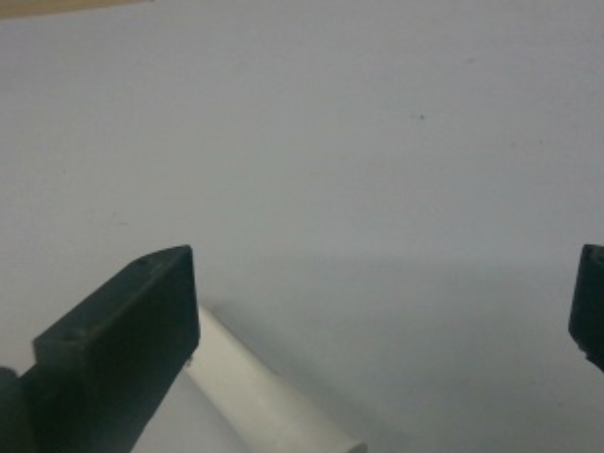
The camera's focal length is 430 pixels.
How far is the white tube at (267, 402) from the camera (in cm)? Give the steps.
Real size ≈ 2.2 cm
Opposite edges: (239, 436), (285, 382)
Apparent size = sqrt((285 - 239)^2 + (436 - 382)^2) = 71 px
Distance = focal length * real size / apparent size = 430 * 2.2 / 71 = 13.3 cm
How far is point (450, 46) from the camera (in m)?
0.252
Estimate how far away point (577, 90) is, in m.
0.211
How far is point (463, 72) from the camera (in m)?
0.236
